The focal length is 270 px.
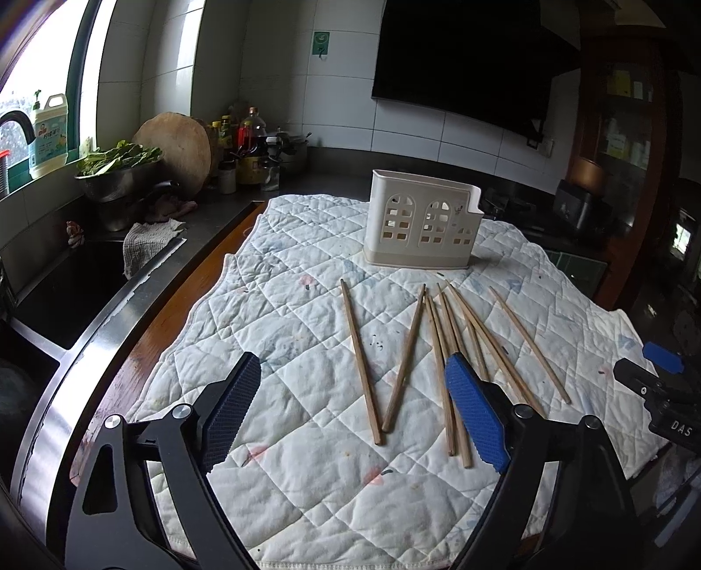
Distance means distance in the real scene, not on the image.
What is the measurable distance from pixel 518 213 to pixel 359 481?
1153 millimetres

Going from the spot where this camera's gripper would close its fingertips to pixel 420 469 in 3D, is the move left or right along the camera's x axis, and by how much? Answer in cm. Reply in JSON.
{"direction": "right", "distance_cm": 5.2}

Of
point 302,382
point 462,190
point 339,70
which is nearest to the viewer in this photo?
point 302,382

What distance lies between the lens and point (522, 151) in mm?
1100

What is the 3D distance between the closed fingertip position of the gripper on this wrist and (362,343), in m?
0.157

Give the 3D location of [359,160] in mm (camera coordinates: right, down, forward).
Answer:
(25, -559, 1148)

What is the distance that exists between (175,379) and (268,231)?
0.361 m

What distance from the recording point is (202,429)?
2.43 inches

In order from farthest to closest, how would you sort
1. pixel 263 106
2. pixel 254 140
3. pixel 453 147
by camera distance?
pixel 453 147 → pixel 263 106 → pixel 254 140

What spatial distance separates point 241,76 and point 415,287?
4.149 feet

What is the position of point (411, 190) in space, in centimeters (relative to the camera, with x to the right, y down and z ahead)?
(8.2, -13.3, 36.6)

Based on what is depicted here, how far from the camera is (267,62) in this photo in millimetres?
882

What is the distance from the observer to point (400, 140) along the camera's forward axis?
1120 millimetres

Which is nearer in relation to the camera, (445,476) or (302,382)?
(445,476)

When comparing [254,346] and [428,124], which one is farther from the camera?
[428,124]

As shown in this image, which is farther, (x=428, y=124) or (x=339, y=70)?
(x=428, y=124)

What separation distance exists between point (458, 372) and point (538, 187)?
159.8cm

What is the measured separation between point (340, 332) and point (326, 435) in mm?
124

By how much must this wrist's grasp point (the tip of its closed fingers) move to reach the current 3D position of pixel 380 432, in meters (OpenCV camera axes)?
(0.022, 0.087, 0.068)

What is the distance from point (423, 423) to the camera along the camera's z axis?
0.207m

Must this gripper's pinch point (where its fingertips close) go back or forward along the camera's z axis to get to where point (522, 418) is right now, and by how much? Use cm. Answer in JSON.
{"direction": "back", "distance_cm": 6.9}

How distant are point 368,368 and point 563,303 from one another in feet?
1.337

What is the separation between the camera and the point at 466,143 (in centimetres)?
110.8

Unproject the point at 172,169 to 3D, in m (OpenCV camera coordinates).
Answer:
(-0.538, -0.340, 0.619)

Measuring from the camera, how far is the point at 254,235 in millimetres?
497

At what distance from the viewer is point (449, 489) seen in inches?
6.01

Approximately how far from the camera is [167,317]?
29.0cm
